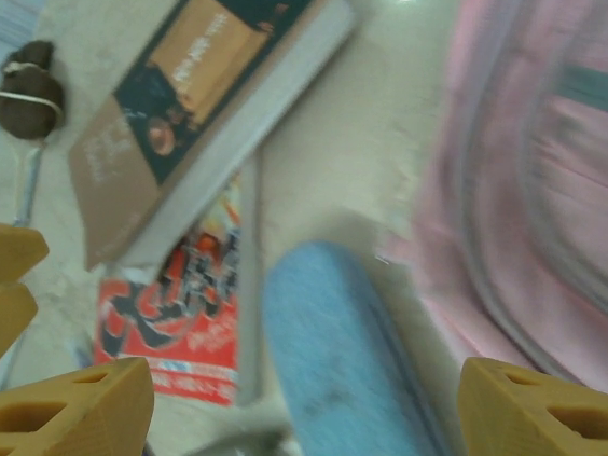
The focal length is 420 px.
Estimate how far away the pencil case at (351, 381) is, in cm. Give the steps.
Physical size ≈ 6.1 cm
Opposite edges: (289, 411), (408, 355)
Size in the image = √((408 − 289)² + (411 − 355)²) = 132 px
Distance from the camera = focal length × physical size / size in the image = 420 × 6.1 / 132 = 19.4 cm
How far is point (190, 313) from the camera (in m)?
0.258
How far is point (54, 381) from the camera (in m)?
0.078
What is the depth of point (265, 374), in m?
0.239
